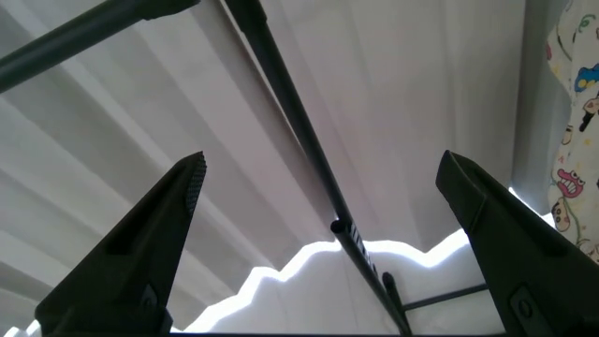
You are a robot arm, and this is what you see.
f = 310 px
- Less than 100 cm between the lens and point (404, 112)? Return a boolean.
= True
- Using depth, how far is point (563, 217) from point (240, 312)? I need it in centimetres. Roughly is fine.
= 105
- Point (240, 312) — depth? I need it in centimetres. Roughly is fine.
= 117
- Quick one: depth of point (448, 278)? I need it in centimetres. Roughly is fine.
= 102
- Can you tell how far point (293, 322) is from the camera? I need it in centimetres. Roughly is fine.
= 109
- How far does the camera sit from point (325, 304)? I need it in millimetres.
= 1094
